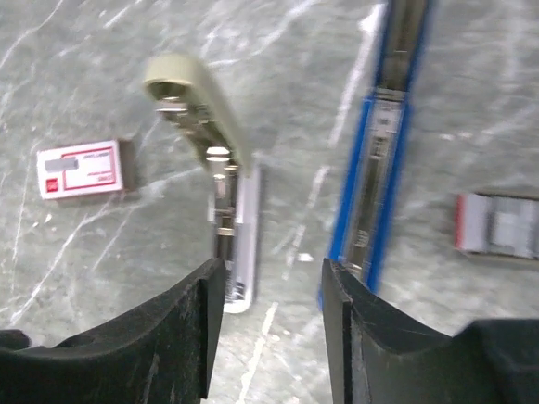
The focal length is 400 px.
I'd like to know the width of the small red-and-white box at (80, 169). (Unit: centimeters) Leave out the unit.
3.6

